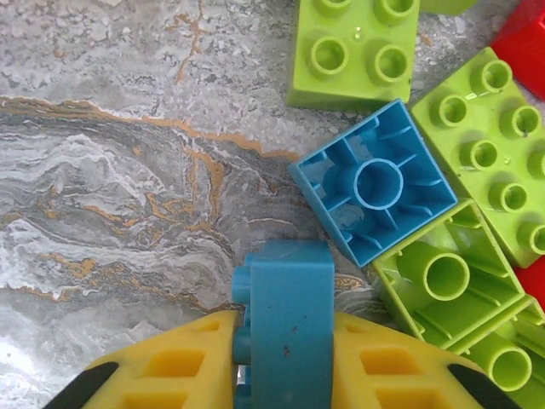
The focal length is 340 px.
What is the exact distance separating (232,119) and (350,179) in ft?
0.137

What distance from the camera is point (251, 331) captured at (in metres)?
0.079

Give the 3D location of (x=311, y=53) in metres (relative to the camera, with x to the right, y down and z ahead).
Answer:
(0.009, -0.038, 0.083)

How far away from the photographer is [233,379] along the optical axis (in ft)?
0.250

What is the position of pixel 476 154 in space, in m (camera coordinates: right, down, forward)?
(0.061, -0.015, 0.101)

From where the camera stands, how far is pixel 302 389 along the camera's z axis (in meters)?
0.077

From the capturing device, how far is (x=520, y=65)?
100 mm

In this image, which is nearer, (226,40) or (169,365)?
(169,365)

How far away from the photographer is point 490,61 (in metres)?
0.098

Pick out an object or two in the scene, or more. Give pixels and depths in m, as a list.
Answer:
- upturned blue brick (374,192): 0.095 m

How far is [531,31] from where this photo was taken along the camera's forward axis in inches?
3.51

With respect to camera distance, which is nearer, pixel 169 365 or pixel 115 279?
pixel 169 365

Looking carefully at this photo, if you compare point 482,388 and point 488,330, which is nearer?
point 482,388

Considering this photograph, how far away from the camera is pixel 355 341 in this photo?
0.236 ft

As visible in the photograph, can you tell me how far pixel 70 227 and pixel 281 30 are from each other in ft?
0.291

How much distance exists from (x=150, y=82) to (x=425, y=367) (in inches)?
4.02

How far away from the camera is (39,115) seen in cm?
9.9

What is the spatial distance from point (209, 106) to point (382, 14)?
5.4cm
